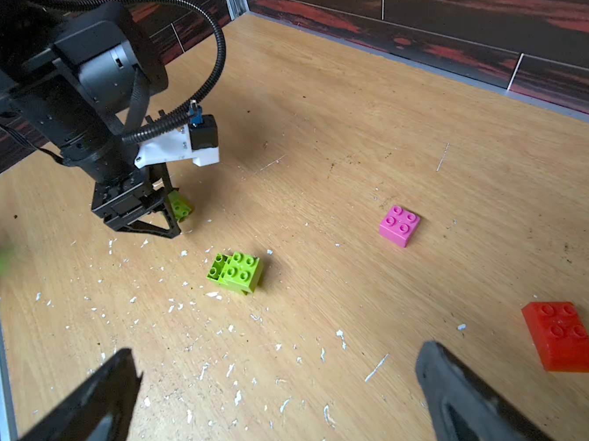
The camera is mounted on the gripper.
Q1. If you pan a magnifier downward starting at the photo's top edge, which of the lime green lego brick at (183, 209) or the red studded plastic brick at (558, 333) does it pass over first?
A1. the lime green lego brick

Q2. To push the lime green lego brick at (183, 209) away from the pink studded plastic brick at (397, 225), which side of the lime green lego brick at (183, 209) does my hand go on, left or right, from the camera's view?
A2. right

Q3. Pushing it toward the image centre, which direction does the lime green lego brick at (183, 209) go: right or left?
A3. right

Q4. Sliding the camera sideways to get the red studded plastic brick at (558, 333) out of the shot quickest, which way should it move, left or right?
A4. left

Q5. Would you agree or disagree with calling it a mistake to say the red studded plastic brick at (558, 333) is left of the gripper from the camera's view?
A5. agree

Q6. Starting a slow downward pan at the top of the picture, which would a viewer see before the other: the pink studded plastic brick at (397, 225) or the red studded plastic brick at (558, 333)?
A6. the pink studded plastic brick

